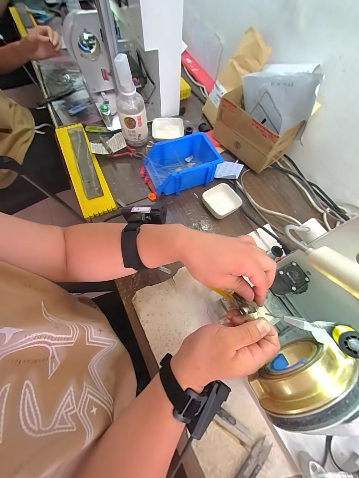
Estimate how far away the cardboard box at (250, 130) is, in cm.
54.9
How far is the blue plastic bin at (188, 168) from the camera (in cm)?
52.4
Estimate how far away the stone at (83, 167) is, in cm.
54.8
